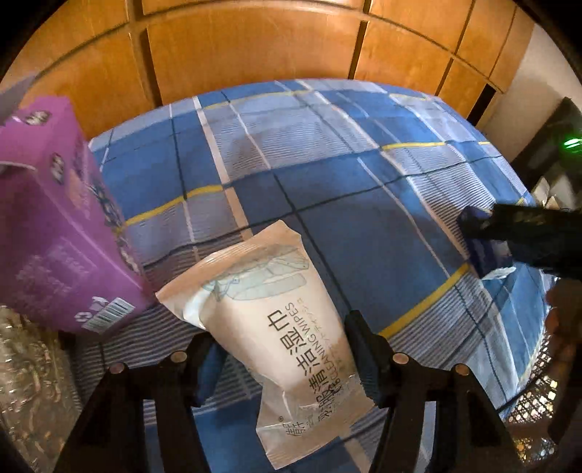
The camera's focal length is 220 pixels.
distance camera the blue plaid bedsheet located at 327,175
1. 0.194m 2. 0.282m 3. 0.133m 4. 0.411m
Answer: 1
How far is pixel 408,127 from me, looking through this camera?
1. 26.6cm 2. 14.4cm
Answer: 1
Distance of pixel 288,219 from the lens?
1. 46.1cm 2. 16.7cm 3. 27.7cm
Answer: 2
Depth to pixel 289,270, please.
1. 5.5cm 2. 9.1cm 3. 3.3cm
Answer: 2
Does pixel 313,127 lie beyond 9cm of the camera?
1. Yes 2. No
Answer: 1
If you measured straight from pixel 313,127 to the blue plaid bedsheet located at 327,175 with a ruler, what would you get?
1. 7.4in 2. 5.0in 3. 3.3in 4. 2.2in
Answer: 3
